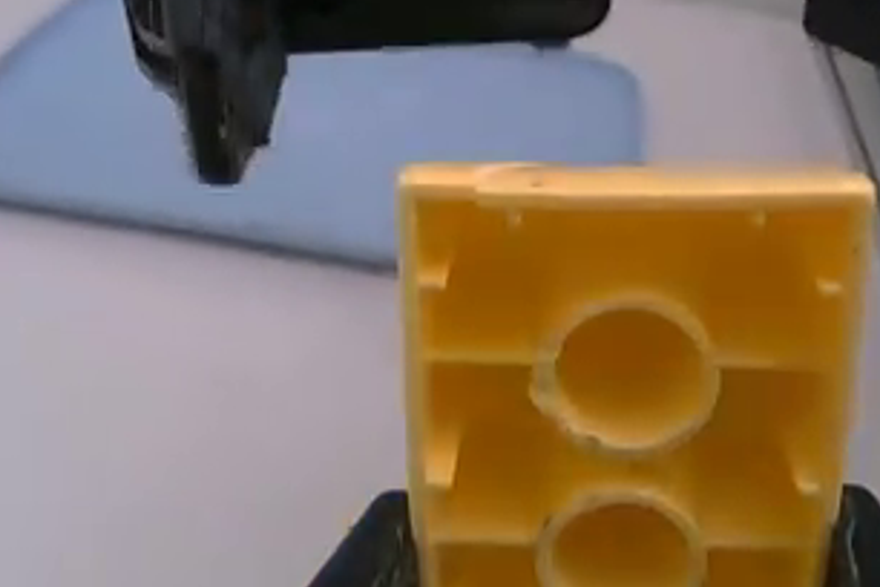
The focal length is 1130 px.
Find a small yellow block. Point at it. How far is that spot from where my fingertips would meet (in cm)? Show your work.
Where the fingertips would meet: pixel (596, 556), depth ≈ 9.5 cm
Small yellow block: pixel (634, 338), depth ≈ 8.2 cm
Ahead = object depth − fingertip depth = 8.2 − 9.5 = -1.3 cm
Right of the fingertips ≈ 0.3 cm
Down from the fingertips ≈ -2.1 cm
Straight-line distance = √(ahead² + right² + down²) = √((-1.3)² + 0.3² + (-2.1)²) = 2.5 cm
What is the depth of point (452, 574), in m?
0.085
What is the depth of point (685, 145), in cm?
74.3
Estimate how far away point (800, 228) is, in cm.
8.0
